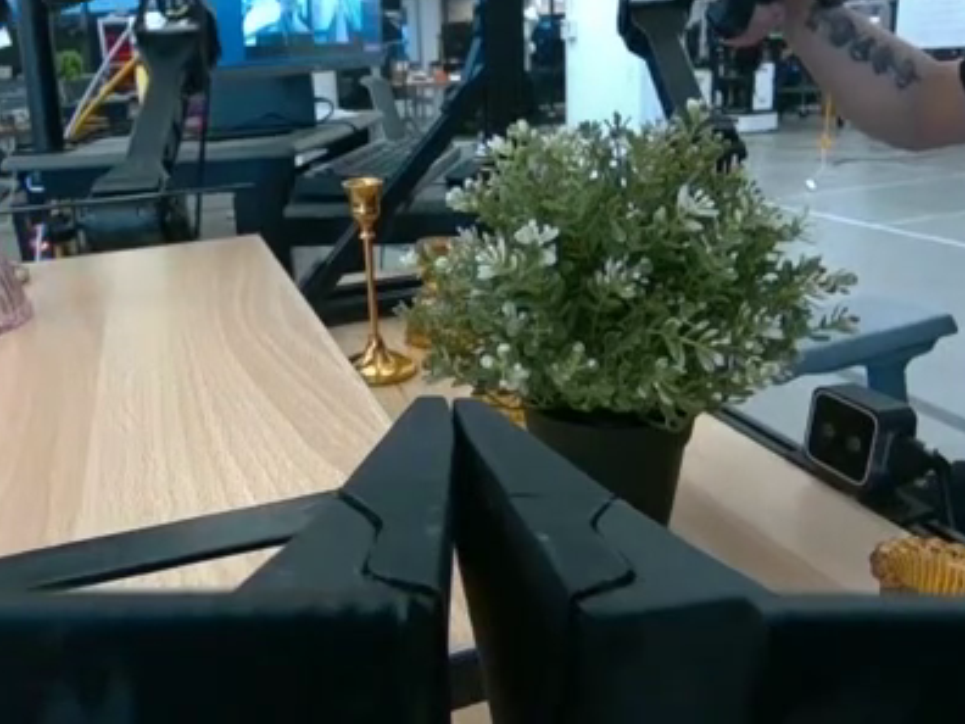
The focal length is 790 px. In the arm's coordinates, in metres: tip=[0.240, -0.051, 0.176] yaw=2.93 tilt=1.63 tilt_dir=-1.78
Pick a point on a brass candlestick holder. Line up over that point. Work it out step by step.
Brass candlestick holder: at (386, 369)
Spot straight below the gripper: below the picture
Gap right in the picture ≈ -0.019 m
Gap up in the picture ≈ 0.398 m
Picture right, in the arm's axes = (cos(yaw), sin(yaw)) = (cos(2.93), sin(2.93)) = (-0.978, 0.210)
Picture up, in the arm's axes = (-sin(yaw), cos(yaw)) = (-0.210, -0.978)
Move = gap right × picture right + gap up × picture up = -0.019 × (-0.978, 0.210) + 0.398 × (-0.210, -0.978) = (-0.065, -0.393) m
New position = tip + move = (0.240, -0.051) + (-0.065, -0.393) = (0.175, -0.444) m
Length of the move = √((-0.065)² + (-0.393)²) = 0.398 m
Lined up before moving (within 0.02 m)? 0.398 ≥ 0.02, so no
